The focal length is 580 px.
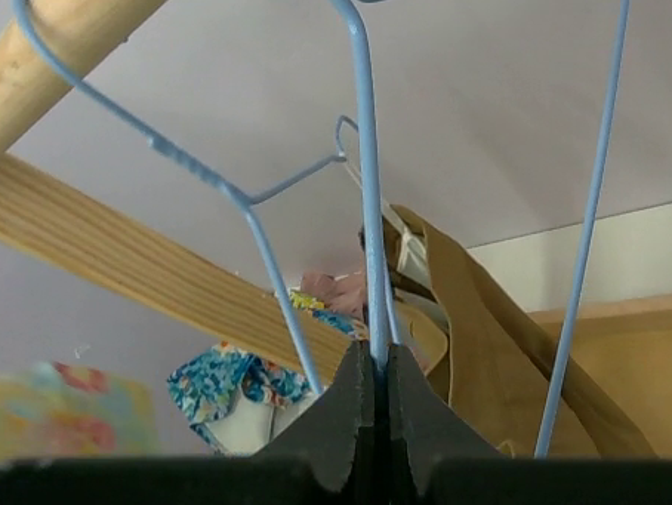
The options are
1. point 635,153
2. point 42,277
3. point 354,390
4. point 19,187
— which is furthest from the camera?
point 42,277

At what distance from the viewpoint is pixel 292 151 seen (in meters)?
0.663

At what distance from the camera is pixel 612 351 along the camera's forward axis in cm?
57.4

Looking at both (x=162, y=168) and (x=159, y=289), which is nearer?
(x=159, y=289)

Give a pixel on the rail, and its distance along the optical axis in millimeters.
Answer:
[74,9], 186 millimeters

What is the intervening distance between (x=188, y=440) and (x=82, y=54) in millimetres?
852

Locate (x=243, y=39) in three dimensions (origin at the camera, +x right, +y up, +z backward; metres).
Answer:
(-0.080, 0.186, -0.525)

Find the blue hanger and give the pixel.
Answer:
(366, 139)

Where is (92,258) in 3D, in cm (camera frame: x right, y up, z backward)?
(-15.1, -0.4, -37.4)

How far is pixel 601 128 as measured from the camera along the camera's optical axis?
0.505 metres

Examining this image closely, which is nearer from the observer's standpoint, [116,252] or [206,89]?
[116,252]

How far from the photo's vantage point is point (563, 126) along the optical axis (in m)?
0.536

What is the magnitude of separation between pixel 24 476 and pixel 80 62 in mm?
200

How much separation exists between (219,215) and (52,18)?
0.657 meters

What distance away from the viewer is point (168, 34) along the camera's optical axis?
21.23 inches

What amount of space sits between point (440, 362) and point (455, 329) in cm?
2.2

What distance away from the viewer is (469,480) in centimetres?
3.2

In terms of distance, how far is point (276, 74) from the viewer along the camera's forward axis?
55.7cm

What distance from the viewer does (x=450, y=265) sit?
387 mm
